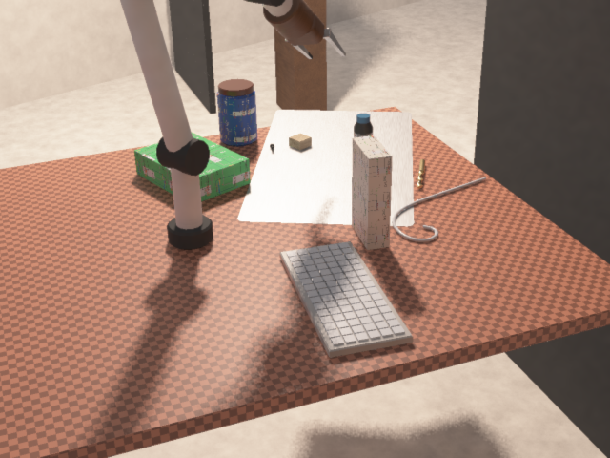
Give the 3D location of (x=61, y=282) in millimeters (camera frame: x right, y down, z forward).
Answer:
(-411, 91, 1462)

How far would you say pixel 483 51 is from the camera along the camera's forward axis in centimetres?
219.6

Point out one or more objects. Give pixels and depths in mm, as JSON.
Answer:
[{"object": "block", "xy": [299, 141], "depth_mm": 1925}, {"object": "jar", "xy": [237, 113], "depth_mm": 1915}]

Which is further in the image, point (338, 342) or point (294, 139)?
point (294, 139)

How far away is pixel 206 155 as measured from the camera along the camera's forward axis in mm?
1502

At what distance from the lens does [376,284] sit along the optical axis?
141.2 centimetres

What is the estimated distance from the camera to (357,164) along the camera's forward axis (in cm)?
152.2

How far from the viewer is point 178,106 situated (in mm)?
1427

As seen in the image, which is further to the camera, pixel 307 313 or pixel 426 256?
pixel 426 256

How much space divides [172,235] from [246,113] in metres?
0.47

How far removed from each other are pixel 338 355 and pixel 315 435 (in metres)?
0.90

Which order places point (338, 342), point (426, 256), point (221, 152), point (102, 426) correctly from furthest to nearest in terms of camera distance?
point (221, 152)
point (426, 256)
point (338, 342)
point (102, 426)

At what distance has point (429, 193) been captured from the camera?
173.5 centimetres

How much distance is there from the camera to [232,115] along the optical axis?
1919 millimetres

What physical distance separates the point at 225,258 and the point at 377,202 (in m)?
0.28

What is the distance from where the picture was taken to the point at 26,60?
4.13m

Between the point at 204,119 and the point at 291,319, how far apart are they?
107.15 inches

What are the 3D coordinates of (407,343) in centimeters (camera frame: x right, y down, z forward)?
(15.3, 17.0, 129.0)
